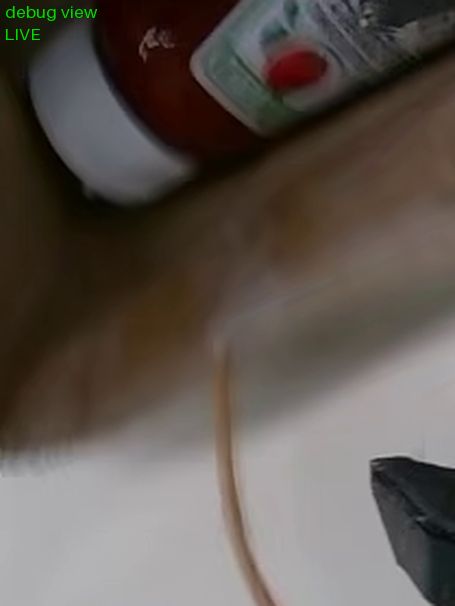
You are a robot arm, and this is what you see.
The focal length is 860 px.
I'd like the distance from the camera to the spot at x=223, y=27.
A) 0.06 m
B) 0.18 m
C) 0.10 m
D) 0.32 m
B
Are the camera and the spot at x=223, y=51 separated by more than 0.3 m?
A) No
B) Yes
A
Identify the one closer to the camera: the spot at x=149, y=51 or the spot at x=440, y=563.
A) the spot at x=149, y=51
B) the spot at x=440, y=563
B
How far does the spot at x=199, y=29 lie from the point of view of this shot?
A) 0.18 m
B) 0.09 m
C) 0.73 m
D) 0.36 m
A
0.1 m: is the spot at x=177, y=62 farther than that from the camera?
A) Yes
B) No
A
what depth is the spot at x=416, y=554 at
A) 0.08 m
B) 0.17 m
A
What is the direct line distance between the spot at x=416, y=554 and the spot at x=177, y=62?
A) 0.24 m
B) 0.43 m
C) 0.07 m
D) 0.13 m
D
